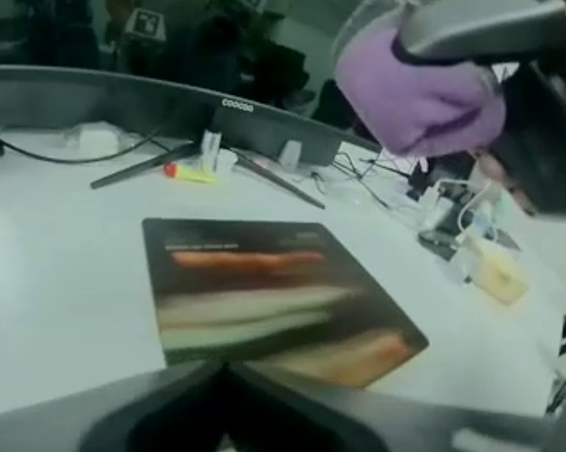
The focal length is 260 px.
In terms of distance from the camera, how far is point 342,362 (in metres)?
0.179

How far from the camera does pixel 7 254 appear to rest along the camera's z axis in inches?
4.78

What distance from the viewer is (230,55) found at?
0.272 metres

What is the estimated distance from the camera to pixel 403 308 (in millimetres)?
269

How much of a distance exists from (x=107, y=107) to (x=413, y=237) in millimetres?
571

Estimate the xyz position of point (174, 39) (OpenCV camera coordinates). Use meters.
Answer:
(-0.109, -0.209, 0.231)

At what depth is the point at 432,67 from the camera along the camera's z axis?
0.324 ft

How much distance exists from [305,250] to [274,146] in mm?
292

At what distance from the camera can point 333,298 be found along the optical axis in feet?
0.774

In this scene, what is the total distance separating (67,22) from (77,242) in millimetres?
230

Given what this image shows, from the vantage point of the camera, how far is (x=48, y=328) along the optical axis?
10.3 centimetres

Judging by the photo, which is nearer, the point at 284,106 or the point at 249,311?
the point at 249,311

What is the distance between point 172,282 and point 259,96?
0.269m

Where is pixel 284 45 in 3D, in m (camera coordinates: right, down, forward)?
(0.012, -0.230, 0.295)

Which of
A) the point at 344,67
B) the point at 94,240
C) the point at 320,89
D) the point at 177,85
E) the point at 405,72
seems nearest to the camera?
the point at 405,72

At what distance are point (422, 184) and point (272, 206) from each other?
0.526 meters

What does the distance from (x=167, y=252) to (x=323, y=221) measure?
23.5 cm

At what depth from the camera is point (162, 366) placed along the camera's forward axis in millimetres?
123

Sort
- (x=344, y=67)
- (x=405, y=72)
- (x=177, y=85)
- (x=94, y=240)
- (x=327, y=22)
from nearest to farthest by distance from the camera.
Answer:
(x=405, y=72)
(x=344, y=67)
(x=94, y=240)
(x=177, y=85)
(x=327, y=22)

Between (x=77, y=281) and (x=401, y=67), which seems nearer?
(x=401, y=67)

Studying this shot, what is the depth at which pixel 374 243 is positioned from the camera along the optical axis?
1.240 feet

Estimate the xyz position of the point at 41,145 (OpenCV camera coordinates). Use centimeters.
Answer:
(-33.6, -12.4, 25.6)

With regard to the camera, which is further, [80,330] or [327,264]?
[327,264]
